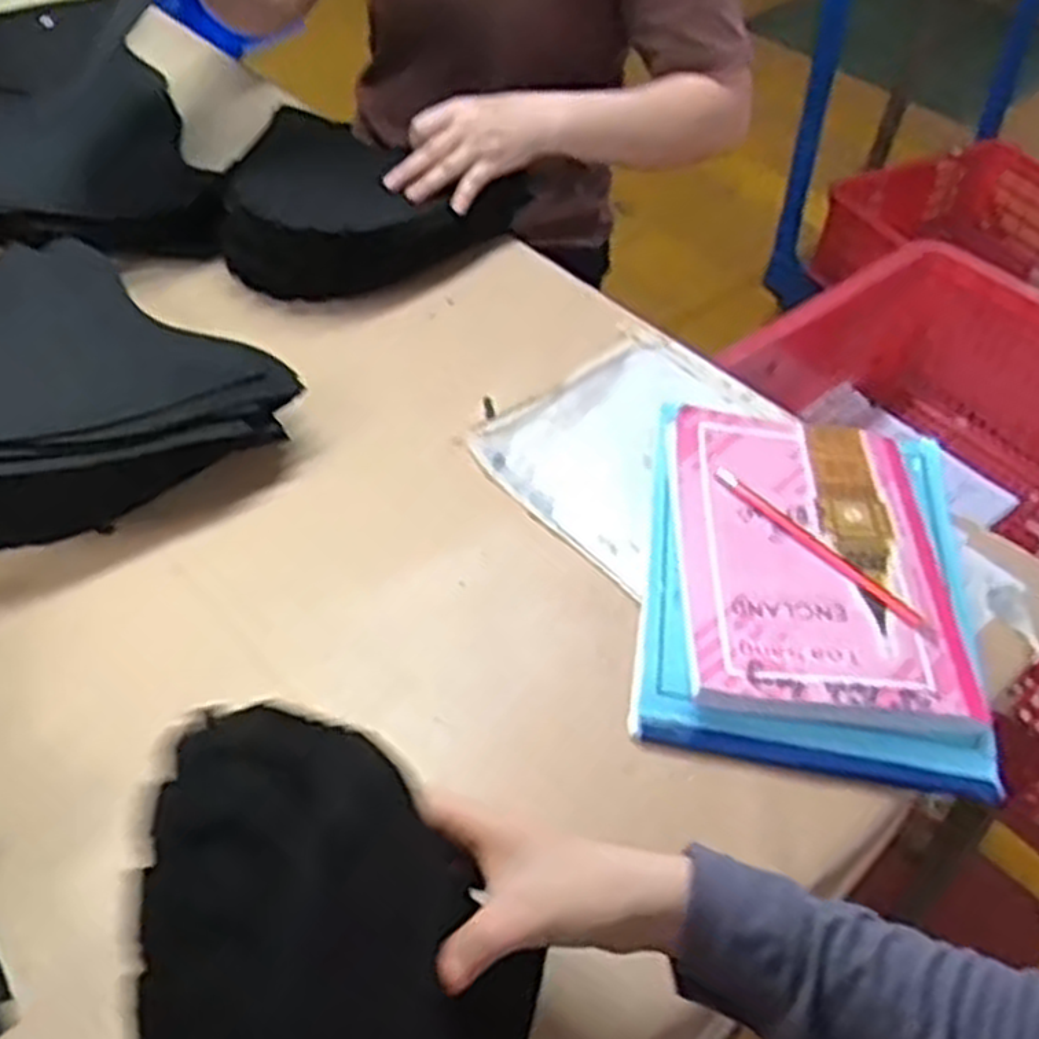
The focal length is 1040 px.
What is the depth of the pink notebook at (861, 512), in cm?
70.5
